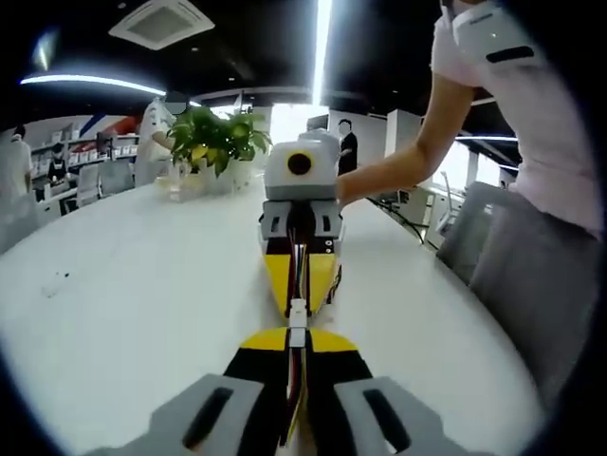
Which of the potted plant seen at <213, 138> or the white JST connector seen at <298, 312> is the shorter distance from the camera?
The white JST connector
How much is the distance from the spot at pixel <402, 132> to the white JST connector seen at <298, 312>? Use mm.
~5371 millimetres
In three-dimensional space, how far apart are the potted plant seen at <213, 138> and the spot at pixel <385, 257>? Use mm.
~573 millimetres
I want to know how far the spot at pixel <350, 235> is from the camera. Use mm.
~374 millimetres
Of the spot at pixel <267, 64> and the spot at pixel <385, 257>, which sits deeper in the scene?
The spot at pixel <267, 64>
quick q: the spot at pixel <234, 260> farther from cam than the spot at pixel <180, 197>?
No
